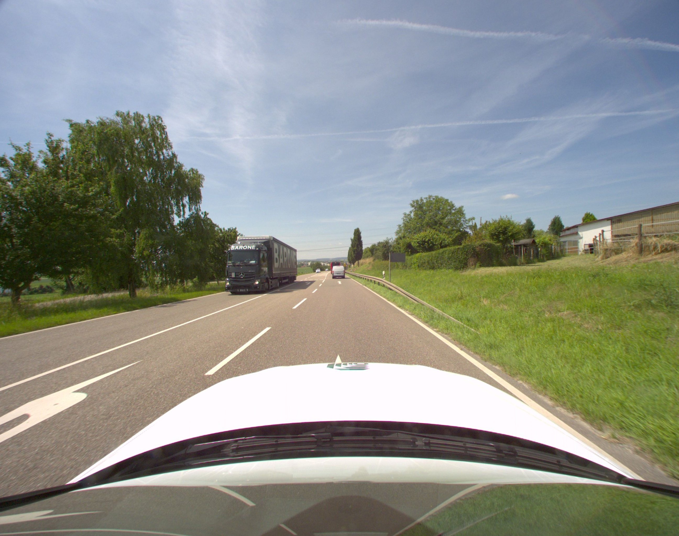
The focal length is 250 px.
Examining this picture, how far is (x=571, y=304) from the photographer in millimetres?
5452

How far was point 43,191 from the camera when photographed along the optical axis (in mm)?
10205

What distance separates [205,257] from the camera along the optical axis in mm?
22813

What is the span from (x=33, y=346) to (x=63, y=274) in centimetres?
843

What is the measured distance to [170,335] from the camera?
610 centimetres

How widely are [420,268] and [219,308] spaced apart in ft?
56.4

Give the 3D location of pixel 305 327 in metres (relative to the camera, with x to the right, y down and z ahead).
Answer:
(-1.00, 1.56, 6.55)

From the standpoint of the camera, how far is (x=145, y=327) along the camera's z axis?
7074 millimetres

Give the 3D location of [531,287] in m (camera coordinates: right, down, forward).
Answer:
(5.38, 0.60, 7.29)

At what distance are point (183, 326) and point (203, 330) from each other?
1.10 metres

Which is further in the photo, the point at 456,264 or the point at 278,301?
the point at 456,264

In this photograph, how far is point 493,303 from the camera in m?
7.58

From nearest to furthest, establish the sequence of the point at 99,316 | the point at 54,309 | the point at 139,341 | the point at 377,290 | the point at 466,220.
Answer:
1. the point at 139,341
2. the point at 99,316
3. the point at 54,309
4. the point at 377,290
5. the point at 466,220

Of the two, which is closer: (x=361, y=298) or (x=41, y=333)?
(x=41, y=333)

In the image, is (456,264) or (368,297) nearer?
(368,297)

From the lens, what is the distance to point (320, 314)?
27.4ft

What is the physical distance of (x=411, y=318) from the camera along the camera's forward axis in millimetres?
7297

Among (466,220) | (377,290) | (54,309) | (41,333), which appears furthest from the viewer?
(466,220)

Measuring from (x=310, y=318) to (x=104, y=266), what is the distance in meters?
18.4

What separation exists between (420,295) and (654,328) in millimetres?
7722

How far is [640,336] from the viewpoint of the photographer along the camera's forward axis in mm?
3780

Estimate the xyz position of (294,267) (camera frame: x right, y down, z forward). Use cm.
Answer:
(-595, 8, 3033)

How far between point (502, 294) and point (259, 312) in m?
8.09
